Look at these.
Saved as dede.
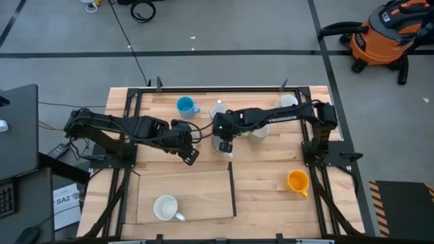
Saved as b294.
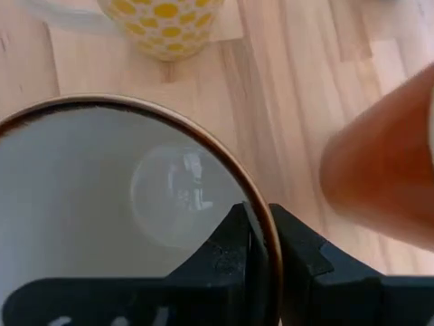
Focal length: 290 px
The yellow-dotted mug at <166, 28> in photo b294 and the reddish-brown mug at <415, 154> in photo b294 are thirteen centimetres apart.
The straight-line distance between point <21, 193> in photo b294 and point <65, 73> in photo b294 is thirteen centimetres.
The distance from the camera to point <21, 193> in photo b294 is eleven centimetres.
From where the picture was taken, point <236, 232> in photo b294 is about eight centimetres away.
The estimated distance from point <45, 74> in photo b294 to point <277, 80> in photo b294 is sixteen centimetres.
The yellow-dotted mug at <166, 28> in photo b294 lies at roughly fifteen centimetres from the camera.
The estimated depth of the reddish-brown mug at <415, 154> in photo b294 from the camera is ten centimetres.
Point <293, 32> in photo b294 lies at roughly twenty-two centimetres from the camera.
